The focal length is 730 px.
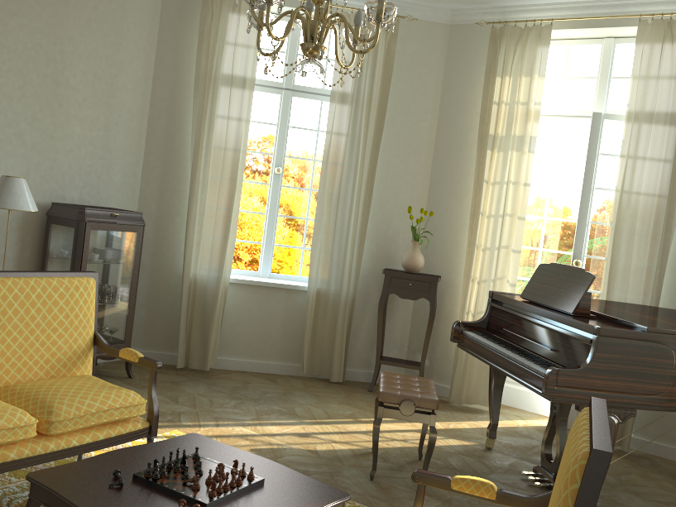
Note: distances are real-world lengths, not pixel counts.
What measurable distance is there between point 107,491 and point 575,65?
5.60 metres

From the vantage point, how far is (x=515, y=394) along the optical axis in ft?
22.5

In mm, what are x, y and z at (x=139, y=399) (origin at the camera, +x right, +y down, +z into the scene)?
(-998, 732, 3668)

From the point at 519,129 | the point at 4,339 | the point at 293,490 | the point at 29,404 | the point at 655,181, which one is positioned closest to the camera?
the point at 293,490

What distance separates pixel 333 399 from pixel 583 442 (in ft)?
14.3

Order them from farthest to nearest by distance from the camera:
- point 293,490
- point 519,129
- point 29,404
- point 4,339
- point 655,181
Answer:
point 519,129
point 655,181
point 4,339
point 29,404
point 293,490

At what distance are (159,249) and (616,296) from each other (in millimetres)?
3919

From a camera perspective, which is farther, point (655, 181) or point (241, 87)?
point (241, 87)

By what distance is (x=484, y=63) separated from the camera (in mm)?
6789

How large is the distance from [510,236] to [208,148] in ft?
9.11

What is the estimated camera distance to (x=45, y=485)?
260 cm

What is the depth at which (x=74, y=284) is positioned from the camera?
12.8 feet

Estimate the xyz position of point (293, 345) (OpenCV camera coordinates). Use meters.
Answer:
(-0.42, 0.87, 6.95)

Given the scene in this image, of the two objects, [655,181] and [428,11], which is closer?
[655,181]

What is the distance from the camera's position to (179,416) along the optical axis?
5.23 metres

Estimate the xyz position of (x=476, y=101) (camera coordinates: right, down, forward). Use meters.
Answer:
(1.28, -1.41, 6.83)

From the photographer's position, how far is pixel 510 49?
21.2 ft

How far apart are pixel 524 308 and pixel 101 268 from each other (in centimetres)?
318

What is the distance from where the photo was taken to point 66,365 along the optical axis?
3.86 m

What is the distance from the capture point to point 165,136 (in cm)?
657

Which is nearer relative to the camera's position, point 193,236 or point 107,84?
point 107,84

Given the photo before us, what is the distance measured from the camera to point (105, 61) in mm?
6070

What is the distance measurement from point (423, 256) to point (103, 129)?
120 inches
